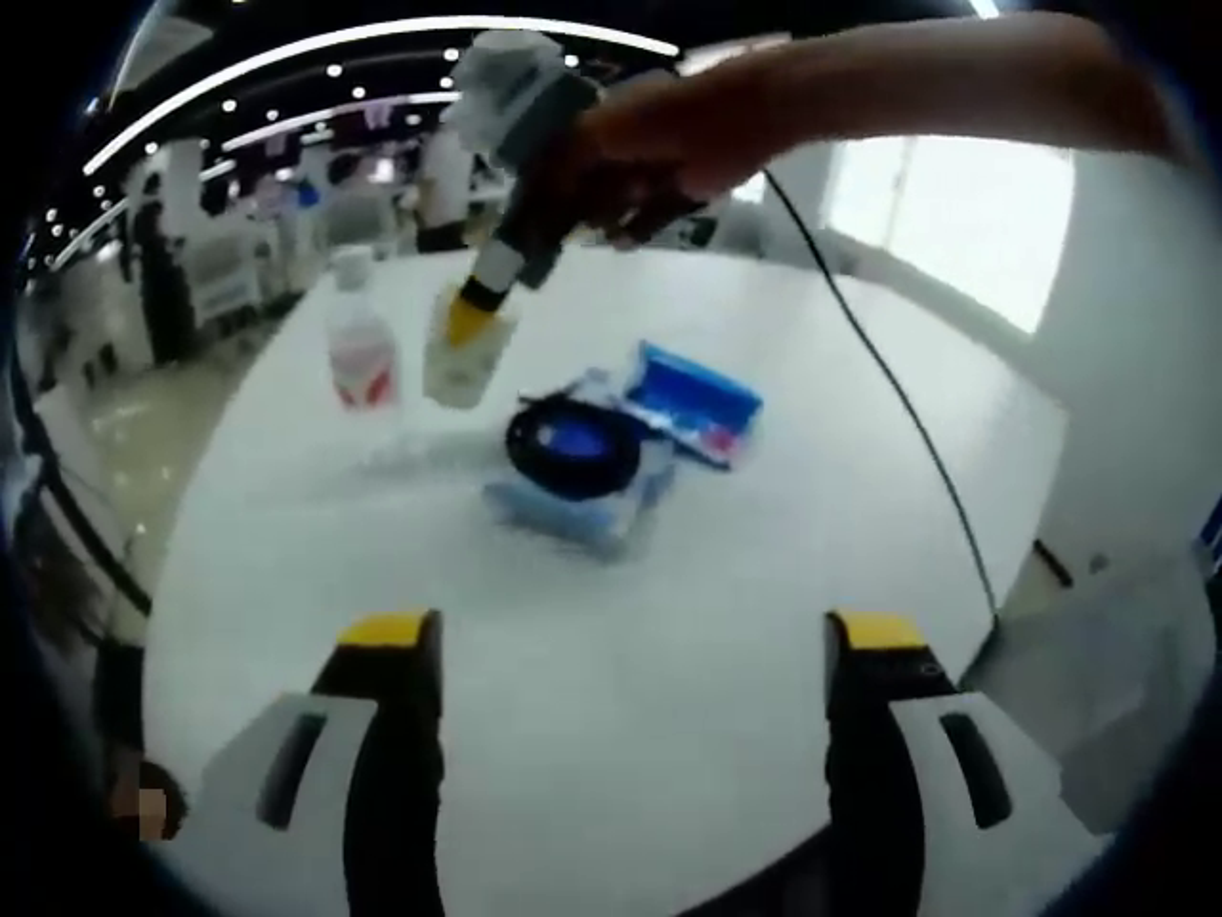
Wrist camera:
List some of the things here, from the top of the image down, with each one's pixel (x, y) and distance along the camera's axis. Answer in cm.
clear plastic bottle: [361, 346]; 22.9 cm
blue plastic package: [709, 415]; 37.3 cm
black tape roll: [604, 472]; 30.4 cm

